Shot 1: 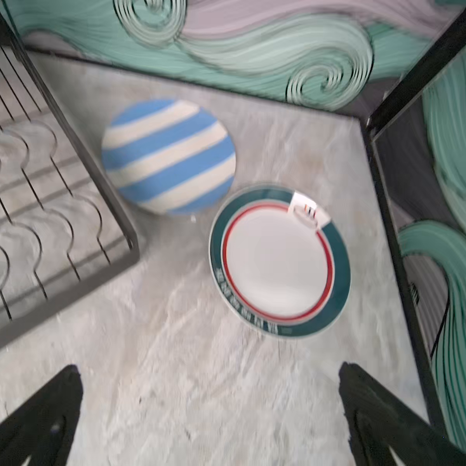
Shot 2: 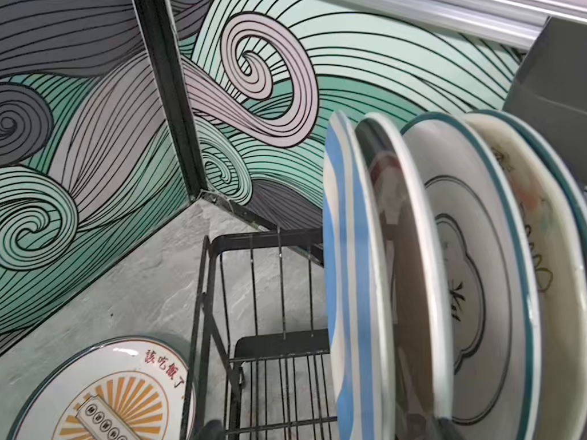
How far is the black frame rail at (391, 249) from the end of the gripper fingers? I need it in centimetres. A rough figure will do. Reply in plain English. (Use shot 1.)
Approximately 43 cm.
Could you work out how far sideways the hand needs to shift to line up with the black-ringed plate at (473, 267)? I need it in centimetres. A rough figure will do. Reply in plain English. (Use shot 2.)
Estimate: 7 cm to the right.
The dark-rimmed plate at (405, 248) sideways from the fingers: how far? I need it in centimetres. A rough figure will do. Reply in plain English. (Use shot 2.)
Looks like 3 cm to the right.
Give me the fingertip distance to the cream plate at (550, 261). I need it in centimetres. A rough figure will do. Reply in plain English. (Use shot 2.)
Around 11 cm to the cream plate at (550, 261).
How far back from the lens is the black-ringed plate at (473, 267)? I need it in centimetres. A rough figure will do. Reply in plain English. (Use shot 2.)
It's roughly 19 cm from the lens.
